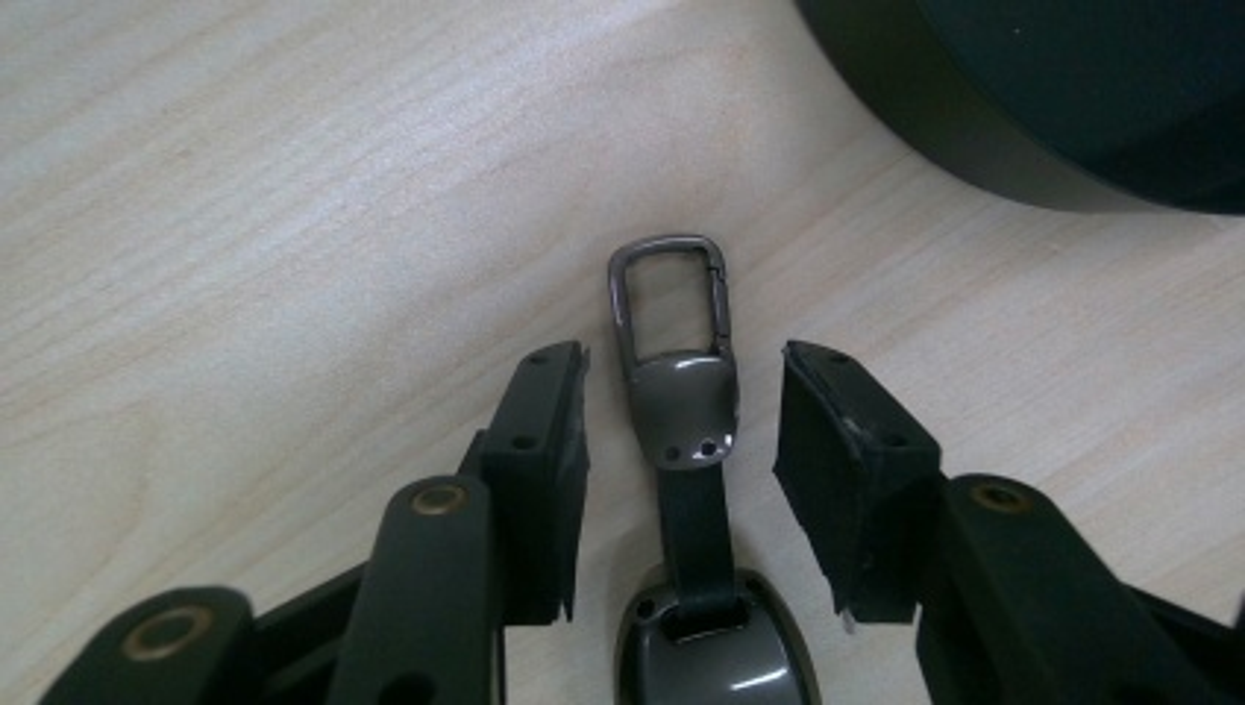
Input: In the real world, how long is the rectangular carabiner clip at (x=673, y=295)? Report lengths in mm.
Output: Looks like 43 mm.
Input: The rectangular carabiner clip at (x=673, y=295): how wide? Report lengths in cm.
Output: 2.1 cm or so.
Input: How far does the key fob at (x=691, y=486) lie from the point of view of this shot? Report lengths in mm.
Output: Around 118 mm.
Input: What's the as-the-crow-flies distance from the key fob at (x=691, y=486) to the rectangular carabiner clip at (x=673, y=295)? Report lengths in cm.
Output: I'd say 3.6 cm.
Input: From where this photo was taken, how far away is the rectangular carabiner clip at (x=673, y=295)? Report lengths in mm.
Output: Roughly 120 mm.
